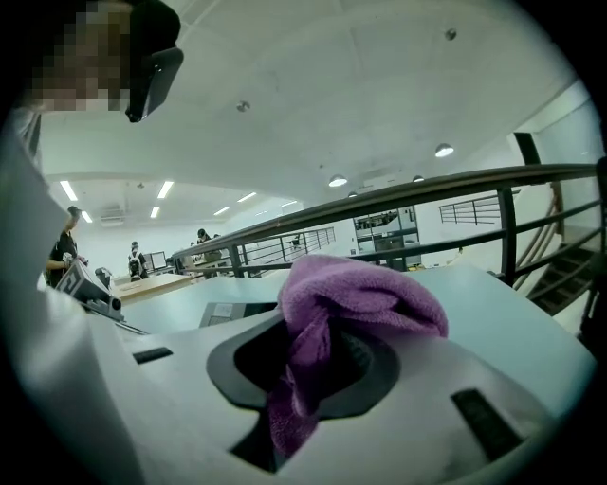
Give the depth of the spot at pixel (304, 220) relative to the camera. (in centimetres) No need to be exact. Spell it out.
fifty-nine centimetres

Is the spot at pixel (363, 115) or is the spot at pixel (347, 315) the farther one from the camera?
the spot at pixel (363, 115)

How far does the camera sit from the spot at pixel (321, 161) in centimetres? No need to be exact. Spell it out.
four hundred fifteen centimetres

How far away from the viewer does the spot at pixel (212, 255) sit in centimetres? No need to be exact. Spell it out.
two hundred thirty-two centimetres

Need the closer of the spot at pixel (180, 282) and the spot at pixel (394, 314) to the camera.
the spot at pixel (394, 314)

